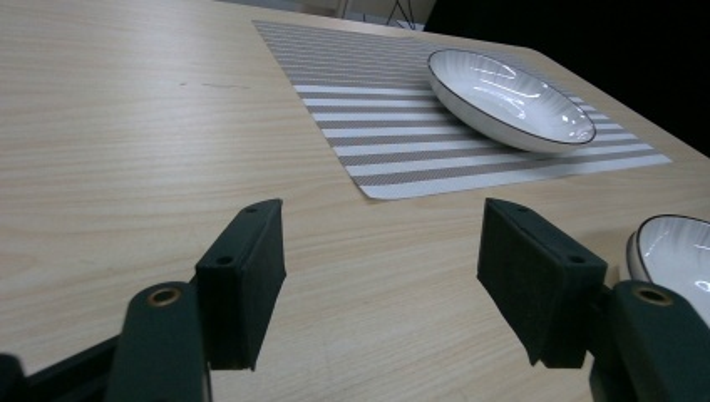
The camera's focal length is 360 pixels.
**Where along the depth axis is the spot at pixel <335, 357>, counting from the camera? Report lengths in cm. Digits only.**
15.8

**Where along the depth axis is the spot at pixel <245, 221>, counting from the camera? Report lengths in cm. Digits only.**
8.7

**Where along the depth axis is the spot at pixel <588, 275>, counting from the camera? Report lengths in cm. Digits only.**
6.7

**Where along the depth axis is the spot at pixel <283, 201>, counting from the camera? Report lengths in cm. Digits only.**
21.7

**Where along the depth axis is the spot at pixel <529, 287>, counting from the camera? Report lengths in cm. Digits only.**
7.8

